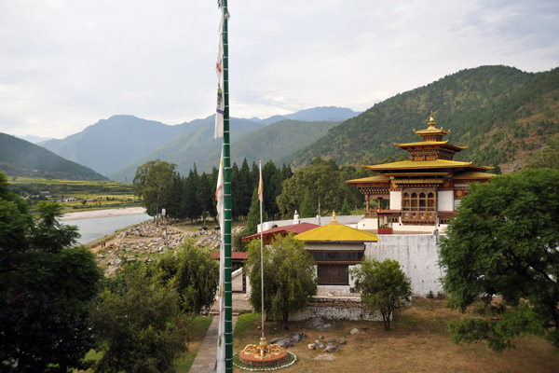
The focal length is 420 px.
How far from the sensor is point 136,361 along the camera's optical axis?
12.0 metres

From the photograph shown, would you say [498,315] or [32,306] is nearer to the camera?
[32,306]

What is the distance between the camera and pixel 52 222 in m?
12.4

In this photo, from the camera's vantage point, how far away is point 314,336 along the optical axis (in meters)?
18.2

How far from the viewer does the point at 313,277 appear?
70.6 ft

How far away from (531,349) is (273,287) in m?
10.3

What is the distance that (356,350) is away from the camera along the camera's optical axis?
53.6 feet

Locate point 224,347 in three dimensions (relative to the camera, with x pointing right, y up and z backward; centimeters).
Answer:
(-110, -325, -855)

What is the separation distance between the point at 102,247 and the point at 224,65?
42.3 metres

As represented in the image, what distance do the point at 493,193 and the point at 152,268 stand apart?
1476 centimetres

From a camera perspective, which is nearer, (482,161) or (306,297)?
(306,297)

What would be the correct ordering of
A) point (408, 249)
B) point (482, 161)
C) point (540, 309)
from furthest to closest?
point (482, 161)
point (408, 249)
point (540, 309)

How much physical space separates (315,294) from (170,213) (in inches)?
1789

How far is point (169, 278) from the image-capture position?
19797 millimetres

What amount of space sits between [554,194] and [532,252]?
2.08m

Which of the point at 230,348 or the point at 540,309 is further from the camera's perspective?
the point at 540,309

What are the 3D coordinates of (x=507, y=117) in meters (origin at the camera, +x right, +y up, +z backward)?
(42.01, 12.80, -78.06)

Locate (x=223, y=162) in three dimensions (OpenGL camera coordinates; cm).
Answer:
(-118, 50, -884)

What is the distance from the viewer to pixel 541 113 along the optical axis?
73.0 m

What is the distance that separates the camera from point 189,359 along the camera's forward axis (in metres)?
16.0

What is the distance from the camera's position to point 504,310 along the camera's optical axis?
585 inches

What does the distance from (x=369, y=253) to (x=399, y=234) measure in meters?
2.25

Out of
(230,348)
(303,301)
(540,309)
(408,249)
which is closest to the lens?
(230,348)
